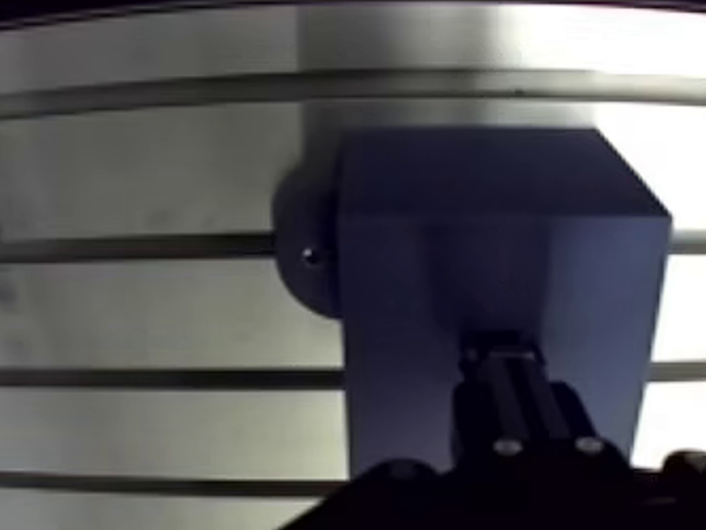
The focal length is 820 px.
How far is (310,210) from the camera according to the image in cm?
23.8

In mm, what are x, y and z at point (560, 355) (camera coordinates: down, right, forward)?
(21, 49, 186)

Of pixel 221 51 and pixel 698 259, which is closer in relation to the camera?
pixel 221 51

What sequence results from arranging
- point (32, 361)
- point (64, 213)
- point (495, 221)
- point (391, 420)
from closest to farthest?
point (495, 221)
point (391, 420)
point (64, 213)
point (32, 361)

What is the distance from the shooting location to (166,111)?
9.23 inches

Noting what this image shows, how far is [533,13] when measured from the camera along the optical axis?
0.719ft

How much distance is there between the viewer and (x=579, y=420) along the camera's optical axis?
152 millimetres

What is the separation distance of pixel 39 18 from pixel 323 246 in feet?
0.366

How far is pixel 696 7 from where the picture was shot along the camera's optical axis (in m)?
0.220

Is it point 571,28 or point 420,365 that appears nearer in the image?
point 420,365

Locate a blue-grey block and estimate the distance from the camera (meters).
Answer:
(501, 244), 0.175 meters

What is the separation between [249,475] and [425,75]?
158mm

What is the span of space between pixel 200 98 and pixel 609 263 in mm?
130

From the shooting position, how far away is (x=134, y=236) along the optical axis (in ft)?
0.829

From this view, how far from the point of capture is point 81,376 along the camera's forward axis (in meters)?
0.282

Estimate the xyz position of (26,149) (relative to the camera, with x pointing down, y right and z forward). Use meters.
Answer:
(-0.037, -0.102, 0.240)

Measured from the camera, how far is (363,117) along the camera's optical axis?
234 millimetres

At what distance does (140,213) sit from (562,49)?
0.136m
